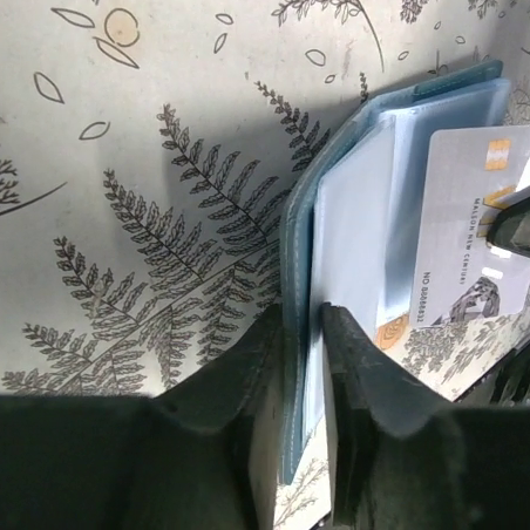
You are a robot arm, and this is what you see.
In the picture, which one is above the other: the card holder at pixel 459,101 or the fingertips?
The card holder at pixel 459,101.
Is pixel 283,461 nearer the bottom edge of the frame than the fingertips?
Yes.
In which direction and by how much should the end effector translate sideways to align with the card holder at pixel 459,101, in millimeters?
Right: 54 millimeters.
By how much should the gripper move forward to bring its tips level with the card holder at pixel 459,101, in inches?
3.0 inches.
